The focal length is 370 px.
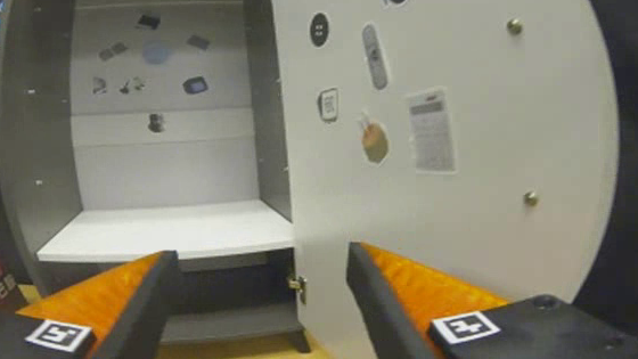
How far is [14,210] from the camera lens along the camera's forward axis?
341mm

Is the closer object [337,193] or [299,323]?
[337,193]

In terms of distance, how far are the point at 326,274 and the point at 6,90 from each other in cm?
46.5

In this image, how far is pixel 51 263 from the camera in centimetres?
42.3

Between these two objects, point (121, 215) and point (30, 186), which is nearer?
point (30, 186)

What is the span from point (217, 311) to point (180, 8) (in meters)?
0.70

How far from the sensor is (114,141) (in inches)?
25.63

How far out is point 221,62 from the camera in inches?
27.96

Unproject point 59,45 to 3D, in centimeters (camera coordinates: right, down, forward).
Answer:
(-46.1, -26.5, 50.7)

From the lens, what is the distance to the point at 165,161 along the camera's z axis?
0.70 metres

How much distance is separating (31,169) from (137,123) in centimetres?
29.1

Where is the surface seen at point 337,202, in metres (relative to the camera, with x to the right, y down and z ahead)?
(0.020, 0.027, 0.380)

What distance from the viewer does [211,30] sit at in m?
0.69

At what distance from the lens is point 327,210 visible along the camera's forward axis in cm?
40.3

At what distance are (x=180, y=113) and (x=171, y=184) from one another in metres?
0.17

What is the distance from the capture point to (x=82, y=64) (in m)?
0.60

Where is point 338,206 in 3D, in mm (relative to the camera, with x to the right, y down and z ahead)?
(21, 32, 379)

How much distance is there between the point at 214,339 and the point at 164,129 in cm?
46.7

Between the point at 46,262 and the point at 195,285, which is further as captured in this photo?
the point at 195,285

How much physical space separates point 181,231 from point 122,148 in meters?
0.26

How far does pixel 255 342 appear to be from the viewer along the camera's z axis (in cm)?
63.5
